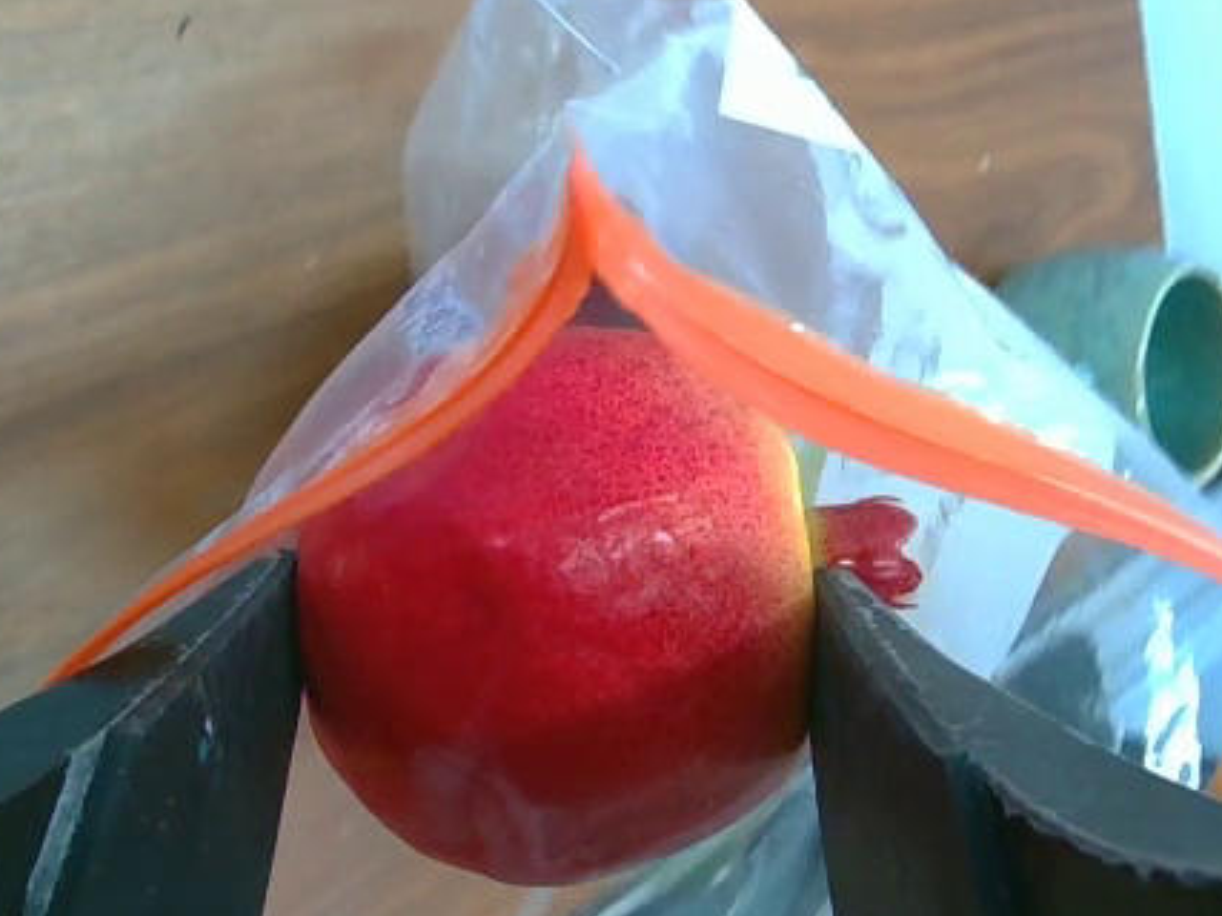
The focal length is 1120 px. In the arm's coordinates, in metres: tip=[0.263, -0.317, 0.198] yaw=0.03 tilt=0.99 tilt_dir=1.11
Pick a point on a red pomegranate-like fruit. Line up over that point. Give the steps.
Red pomegranate-like fruit: pixel (545, 573)
Spot straight below the gripper: (555, 594)
Gap right in the picture ≈ -0.017 m
Gap up in the picture ≈ 0.007 m
Picture right, in the arm's axes = (cos(yaw), sin(yaw)) = (cos(0.03), sin(0.03)) = (1.000, 0.030)
Picture up, in the arm's axes = (-sin(yaw), cos(yaw)) = (-0.030, 1.000)
Move = gap right × picture right + gap up × picture up = -0.017 × (1.000, 0.030) + 0.007 × (-0.030, 1.000) = (-0.017, 0.006) m
Target = tip + move = (0.263, -0.317) + (-0.017, 0.006) = (0.246, -0.311) m
Distance to move = √((-0.017)² + 0.006²) = 0.018 m
Lined up before moving (within 0.02 m)? 0.018 < 0.02, so yes
